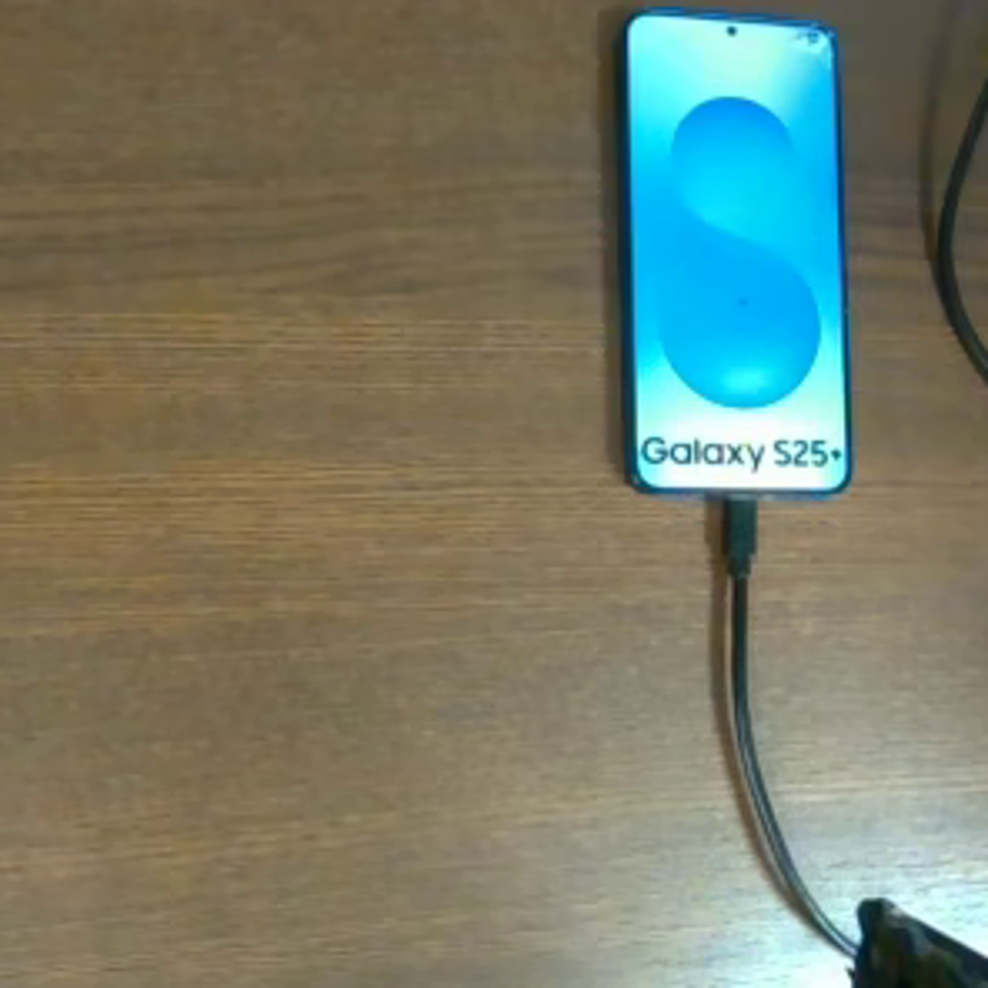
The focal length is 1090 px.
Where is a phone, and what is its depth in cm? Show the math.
Position in the image: (735, 365)
Edge pixels: (622, 256), (842, 250)
Size in the image = sqrt((842 - 622)^2 + (256 - 250)^2) = 220 px
Real size: about 7.4 cm
Distance from the camera = focal length * real size / size in the image = 1090 * 7.4 / 220 = 36.7 cm
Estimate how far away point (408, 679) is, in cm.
33.1
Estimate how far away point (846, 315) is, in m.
0.352
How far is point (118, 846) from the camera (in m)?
0.314
